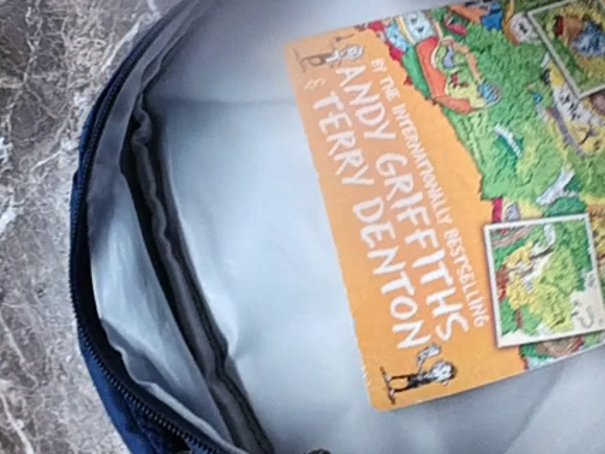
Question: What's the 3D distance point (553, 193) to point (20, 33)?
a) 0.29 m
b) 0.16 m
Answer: a) 0.29 m

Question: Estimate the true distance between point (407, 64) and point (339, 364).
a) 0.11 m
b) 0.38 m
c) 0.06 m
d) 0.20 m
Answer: a) 0.11 m

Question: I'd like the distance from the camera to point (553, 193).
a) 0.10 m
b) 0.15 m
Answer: b) 0.15 m

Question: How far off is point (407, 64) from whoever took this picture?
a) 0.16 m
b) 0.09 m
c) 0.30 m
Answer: a) 0.16 m

